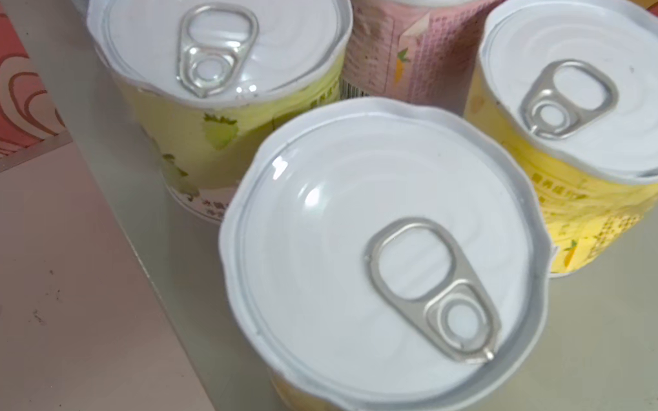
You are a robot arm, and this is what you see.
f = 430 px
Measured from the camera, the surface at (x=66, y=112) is 20 cm away.
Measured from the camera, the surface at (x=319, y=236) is 10 cm away.
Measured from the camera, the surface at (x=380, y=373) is 9 cm away.
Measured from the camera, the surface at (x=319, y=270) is 10 cm away.
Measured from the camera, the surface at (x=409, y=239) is 10 cm away.
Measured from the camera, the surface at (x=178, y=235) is 17 cm away.
